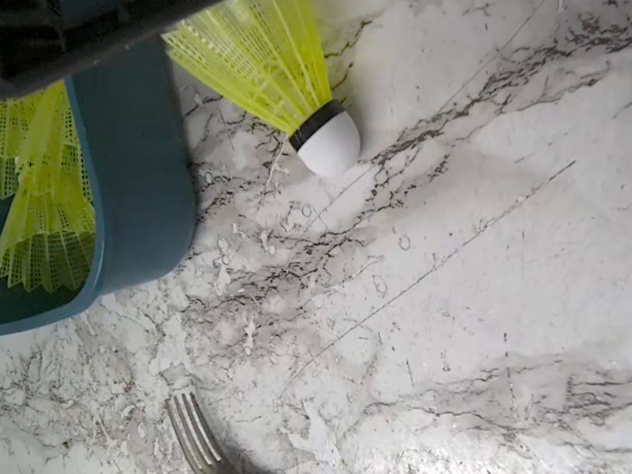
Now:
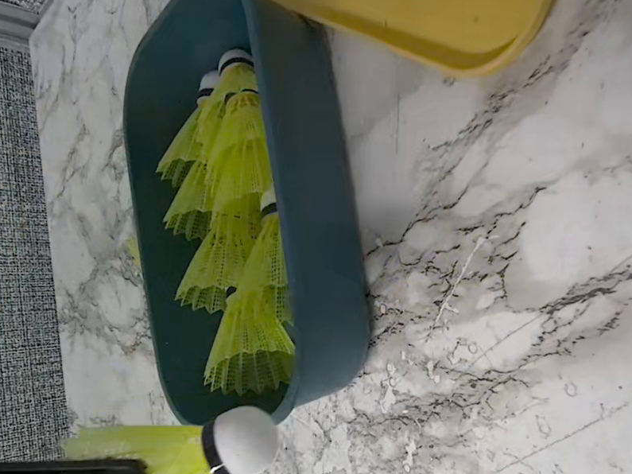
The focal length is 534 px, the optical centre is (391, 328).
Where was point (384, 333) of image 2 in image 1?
[212, 206]
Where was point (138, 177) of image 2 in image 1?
out of view
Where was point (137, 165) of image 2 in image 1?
out of view
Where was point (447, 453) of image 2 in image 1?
[287, 328]
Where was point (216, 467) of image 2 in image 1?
moved
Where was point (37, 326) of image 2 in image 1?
out of view
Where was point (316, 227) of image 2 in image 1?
[112, 71]
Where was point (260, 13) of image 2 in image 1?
out of view
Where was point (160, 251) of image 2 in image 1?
out of view
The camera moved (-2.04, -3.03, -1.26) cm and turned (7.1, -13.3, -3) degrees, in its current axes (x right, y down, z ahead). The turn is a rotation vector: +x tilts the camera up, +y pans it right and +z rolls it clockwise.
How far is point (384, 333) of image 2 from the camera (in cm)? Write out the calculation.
Match in image 1: (212, 206)
Lens distortion: small, but non-square pixels can throw off triangulation
Depth by eye ~ 31.6 cm
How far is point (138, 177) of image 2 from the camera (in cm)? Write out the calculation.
Match in image 1: out of view, so can't triangulate
Depth by eye ~ 37.6 cm
